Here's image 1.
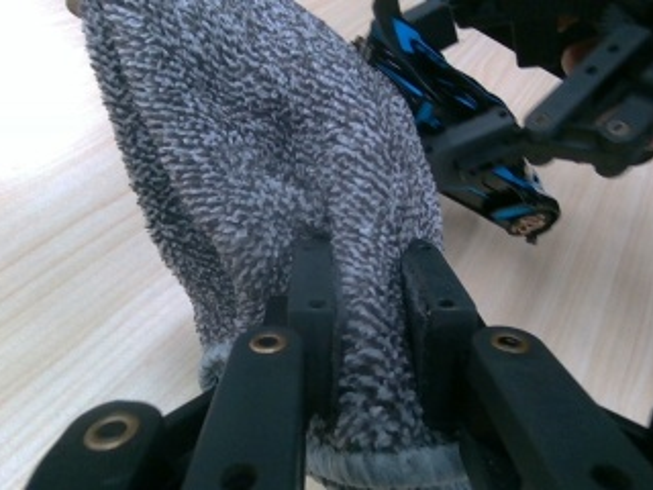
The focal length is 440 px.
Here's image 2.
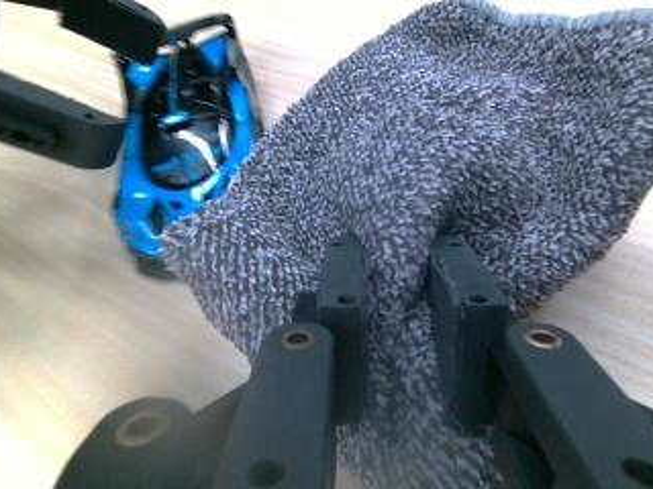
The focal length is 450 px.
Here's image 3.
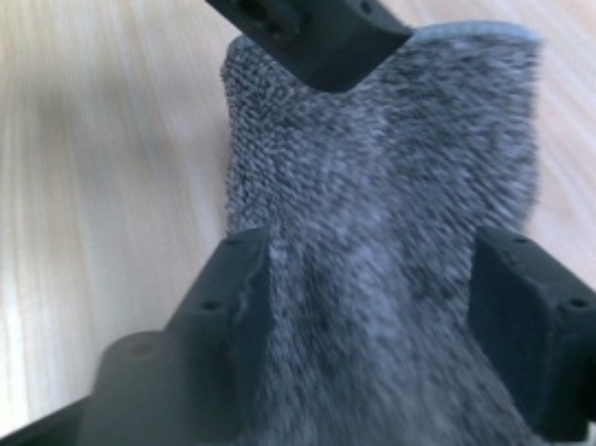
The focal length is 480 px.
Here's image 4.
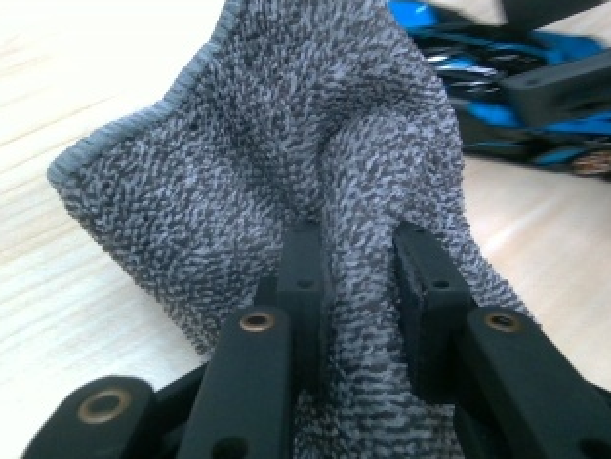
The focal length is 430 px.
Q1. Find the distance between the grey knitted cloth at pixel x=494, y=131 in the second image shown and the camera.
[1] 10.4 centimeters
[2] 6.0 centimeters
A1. [1]

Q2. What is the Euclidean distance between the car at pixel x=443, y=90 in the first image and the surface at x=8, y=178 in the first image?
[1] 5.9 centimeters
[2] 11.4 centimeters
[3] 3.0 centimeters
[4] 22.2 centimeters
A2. [4]

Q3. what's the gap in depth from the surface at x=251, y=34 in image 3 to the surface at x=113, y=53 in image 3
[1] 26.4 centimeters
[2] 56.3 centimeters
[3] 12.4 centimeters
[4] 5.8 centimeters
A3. [3]

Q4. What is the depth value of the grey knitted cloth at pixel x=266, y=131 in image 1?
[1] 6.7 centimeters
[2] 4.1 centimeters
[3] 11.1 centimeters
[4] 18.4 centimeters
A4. [3]

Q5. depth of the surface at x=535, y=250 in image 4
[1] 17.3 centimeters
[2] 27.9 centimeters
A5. [1]

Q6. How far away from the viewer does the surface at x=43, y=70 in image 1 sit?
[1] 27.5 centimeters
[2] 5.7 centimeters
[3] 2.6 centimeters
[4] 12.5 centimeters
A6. [1]

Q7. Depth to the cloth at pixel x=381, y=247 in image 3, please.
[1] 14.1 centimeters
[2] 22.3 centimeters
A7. [1]

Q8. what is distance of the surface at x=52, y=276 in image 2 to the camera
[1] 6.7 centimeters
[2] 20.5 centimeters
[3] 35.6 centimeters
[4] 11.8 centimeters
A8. [2]

